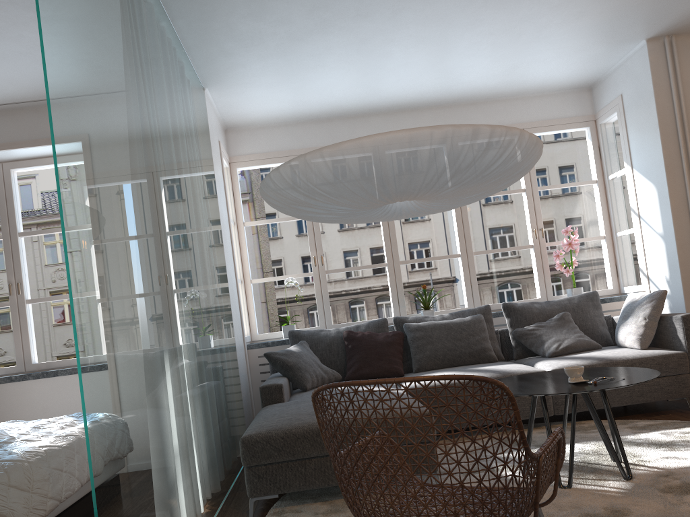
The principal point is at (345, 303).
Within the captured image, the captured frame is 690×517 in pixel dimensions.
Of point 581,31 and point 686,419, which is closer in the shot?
point 686,419

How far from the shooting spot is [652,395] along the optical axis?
3.98 metres

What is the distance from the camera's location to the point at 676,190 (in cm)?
464

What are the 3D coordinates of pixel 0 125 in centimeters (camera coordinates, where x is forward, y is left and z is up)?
(445, 258, 133)

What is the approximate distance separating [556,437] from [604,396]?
3.59 feet

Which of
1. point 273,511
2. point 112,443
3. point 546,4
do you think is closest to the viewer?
point 112,443

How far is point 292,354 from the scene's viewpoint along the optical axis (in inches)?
174

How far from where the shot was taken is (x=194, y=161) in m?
3.71

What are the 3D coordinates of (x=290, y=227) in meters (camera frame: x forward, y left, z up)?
(62.79, 5.72, 8.02)

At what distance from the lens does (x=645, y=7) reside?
4.12 m

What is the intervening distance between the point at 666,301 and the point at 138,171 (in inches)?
168

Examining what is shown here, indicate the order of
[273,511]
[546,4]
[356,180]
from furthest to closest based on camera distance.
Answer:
1. [546,4]
2. [273,511]
3. [356,180]

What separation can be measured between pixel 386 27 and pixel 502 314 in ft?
8.32

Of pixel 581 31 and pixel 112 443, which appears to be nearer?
pixel 112 443

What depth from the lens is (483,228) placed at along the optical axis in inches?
2152

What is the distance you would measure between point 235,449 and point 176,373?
1406 millimetres

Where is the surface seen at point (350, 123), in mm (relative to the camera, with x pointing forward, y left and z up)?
(5523, -53, 1668)

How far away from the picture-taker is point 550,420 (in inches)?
169

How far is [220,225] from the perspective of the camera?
14.7 feet

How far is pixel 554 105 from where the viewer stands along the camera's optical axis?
18.4ft

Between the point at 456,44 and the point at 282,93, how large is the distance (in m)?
1.41

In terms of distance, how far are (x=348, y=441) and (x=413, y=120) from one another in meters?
3.61

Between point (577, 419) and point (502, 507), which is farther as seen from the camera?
point (577, 419)
